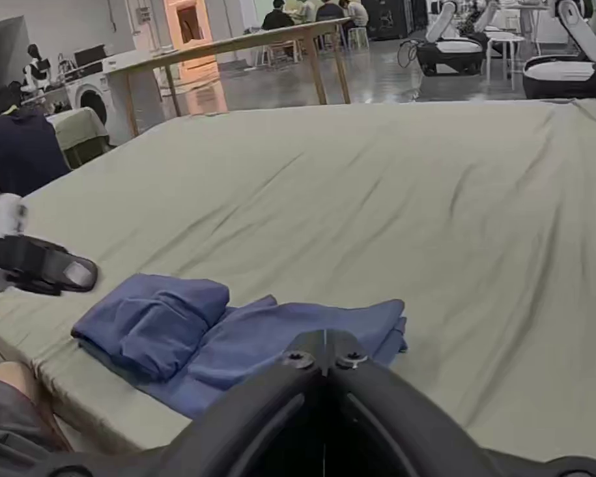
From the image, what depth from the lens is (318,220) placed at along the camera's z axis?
578mm

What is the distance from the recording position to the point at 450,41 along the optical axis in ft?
10.447

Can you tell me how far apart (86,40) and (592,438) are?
8.692m

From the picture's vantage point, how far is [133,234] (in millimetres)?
654

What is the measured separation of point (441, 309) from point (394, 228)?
0.572 ft

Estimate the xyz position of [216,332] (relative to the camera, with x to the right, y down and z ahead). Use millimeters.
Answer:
(-88, 103, 389)

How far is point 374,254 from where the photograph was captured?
480mm

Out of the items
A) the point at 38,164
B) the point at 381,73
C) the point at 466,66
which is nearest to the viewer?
the point at 38,164

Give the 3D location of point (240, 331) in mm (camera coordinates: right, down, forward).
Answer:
(-61, 98, 382)

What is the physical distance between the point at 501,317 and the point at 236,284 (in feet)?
1.048

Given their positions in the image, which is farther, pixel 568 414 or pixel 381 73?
pixel 381 73

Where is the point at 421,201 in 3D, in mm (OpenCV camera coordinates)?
(197, -56, 568)

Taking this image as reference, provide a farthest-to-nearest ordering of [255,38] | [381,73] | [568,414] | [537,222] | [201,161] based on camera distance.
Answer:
[381,73] > [255,38] > [201,161] > [537,222] > [568,414]

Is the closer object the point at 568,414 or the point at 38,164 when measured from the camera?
the point at 568,414

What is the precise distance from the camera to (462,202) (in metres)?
0.536

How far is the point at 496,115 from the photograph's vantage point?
34.06 inches

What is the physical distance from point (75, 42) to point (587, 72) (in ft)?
27.399

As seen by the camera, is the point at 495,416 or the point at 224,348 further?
the point at 224,348

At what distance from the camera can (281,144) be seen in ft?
3.079

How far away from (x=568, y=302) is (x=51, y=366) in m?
0.608

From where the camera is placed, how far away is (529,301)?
1.140ft

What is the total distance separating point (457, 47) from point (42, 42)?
7325 mm

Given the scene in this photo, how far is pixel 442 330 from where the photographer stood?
0.351 meters
